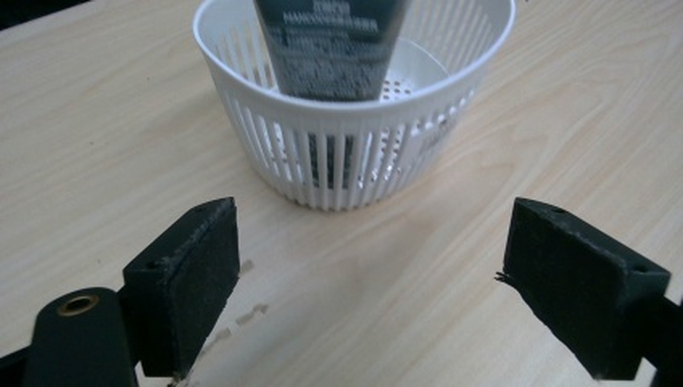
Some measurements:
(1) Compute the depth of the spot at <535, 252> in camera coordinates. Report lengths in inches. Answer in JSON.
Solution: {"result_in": 3.4}
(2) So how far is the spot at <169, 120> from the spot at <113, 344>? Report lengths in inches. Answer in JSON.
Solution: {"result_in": 9.3}
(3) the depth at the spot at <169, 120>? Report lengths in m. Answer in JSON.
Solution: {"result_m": 0.257}
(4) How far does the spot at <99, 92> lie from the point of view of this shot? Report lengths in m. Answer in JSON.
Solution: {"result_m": 0.269}
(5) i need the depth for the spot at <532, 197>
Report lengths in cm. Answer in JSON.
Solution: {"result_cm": 23.5}
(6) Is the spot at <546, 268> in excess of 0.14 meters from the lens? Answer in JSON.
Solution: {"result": false}
